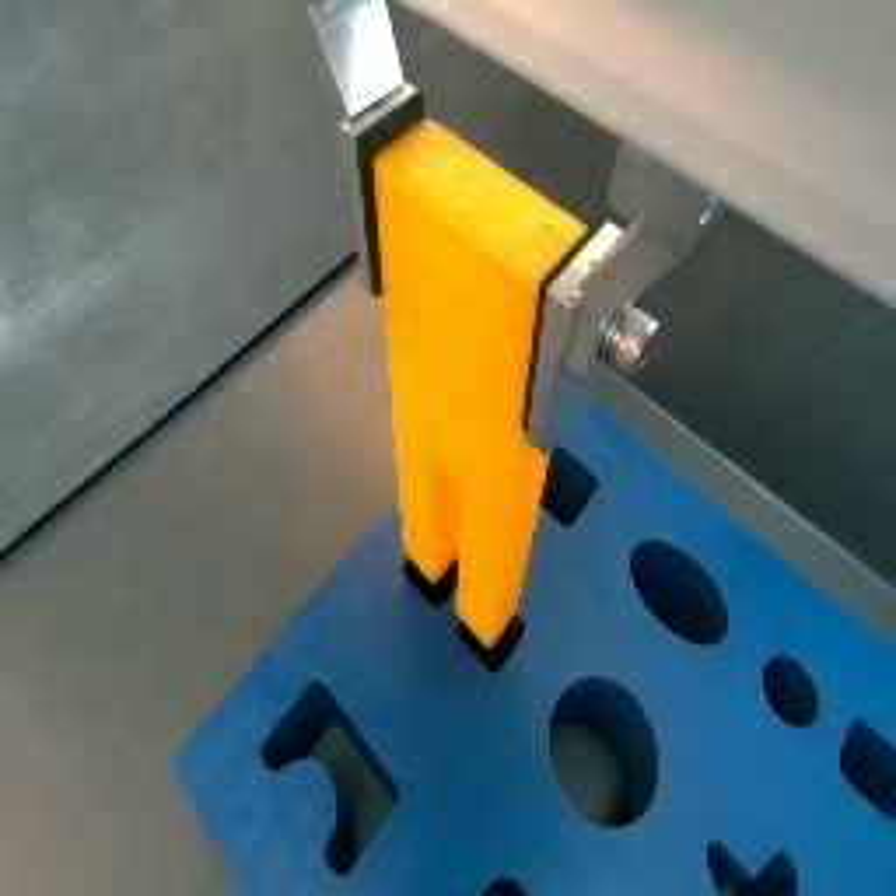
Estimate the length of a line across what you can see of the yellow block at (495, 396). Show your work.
True size ≈ 14.7 cm
Endpoints: (481, 155), (510, 627)
Apparent size = √((510 - 481)² + (627 - 155)²) = 473 px
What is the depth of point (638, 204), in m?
0.094
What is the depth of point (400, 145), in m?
0.130
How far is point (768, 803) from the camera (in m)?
0.204
